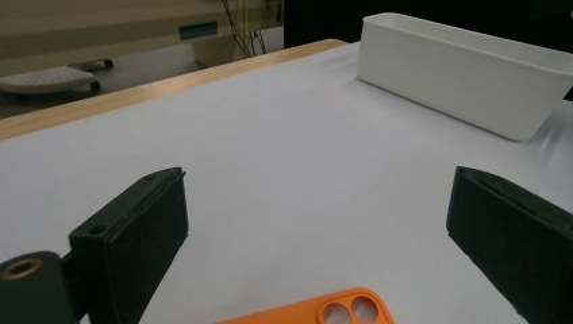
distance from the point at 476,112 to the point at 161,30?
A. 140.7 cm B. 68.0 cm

A. 140.7 cm

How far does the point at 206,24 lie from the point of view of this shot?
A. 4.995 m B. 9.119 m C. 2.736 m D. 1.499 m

D. 1.499 m

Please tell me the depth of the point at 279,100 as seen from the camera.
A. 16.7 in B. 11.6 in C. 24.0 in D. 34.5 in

A. 16.7 in

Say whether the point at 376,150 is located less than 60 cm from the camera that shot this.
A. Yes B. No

A. Yes

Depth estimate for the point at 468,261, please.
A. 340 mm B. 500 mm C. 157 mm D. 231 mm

D. 231 mm

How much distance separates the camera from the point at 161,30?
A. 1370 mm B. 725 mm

A. 1370 mm

